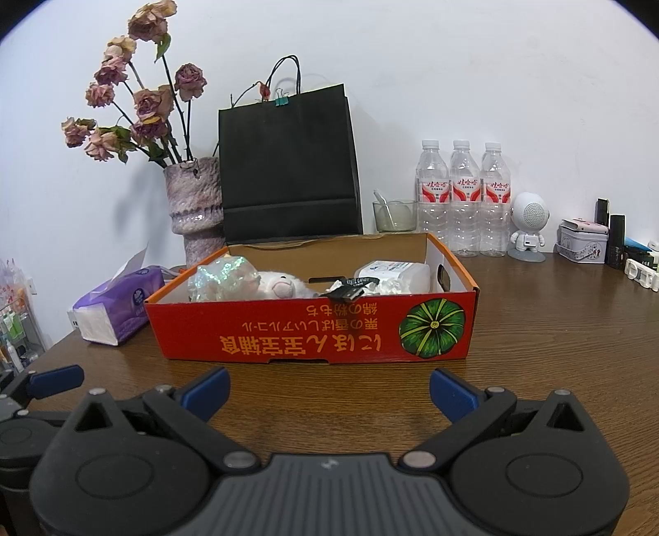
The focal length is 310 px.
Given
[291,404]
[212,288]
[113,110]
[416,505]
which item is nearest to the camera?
[416,505]

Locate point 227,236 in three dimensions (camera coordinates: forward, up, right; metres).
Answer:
(0.553, 0.116, -0.196)

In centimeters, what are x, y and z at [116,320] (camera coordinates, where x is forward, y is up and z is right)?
(33.6, -3.1, -28.7)

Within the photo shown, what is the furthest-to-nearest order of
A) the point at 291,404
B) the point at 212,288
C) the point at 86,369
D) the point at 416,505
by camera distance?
the point at 86,369 > the point at 212,288 > the point at 291,404 > the point at 416,505

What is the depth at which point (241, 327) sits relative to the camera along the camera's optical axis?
27.2 cm

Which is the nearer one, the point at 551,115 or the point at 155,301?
the point at 155,301

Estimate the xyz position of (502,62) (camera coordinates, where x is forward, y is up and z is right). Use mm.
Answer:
(411, 481, 352)

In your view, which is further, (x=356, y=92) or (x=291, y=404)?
(x=356, y=92)

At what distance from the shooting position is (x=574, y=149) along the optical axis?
0.447 m

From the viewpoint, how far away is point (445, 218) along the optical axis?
1.745 ft

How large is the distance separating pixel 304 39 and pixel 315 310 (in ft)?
1.945

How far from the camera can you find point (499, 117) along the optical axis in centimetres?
46.7

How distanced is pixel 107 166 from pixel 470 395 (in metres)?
1.006

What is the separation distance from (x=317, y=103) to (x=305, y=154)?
3.71 inches

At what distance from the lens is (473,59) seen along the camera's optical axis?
0.425 meters

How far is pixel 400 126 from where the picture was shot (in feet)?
1.715

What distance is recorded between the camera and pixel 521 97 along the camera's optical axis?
17.15 inches

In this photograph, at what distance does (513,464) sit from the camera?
0.048m

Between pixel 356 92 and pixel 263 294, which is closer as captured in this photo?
pixel 263 294

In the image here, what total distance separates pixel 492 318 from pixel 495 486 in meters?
0.328

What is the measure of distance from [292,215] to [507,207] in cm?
40.5

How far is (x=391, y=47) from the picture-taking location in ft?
1.480

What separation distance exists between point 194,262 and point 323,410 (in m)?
0.496
